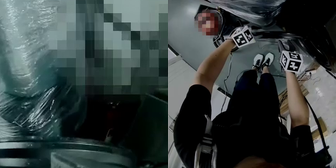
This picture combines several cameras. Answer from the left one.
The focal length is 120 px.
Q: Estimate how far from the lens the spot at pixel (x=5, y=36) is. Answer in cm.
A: 21.3 centimetres
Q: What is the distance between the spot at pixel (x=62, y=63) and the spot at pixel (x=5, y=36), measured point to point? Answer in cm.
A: 19.4 centimetres
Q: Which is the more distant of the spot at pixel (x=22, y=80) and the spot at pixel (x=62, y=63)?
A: the spot at pixel (x=62, y=63)
